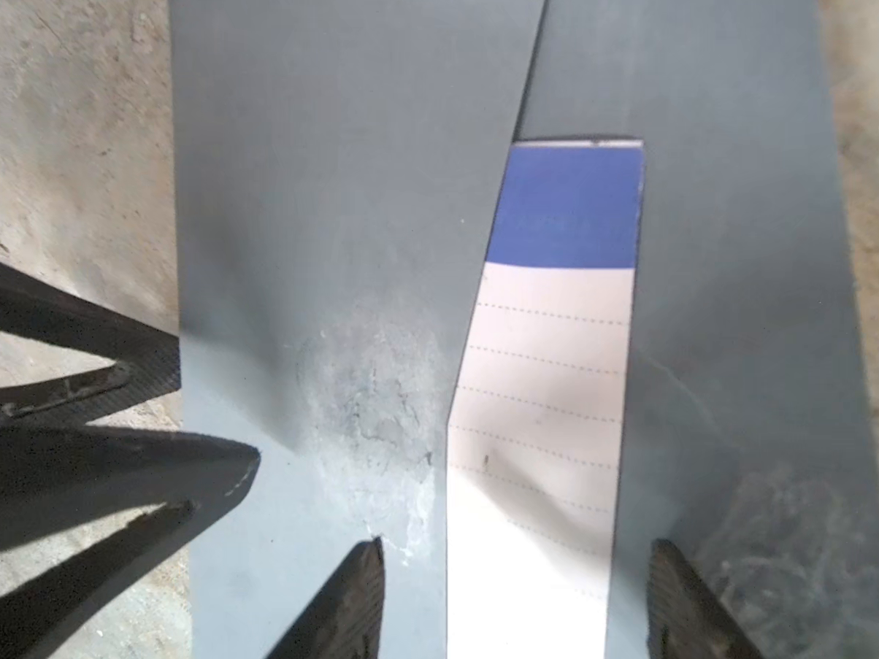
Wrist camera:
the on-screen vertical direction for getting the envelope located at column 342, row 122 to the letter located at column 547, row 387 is down
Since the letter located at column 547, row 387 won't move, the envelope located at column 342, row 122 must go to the right in the image to meet it.
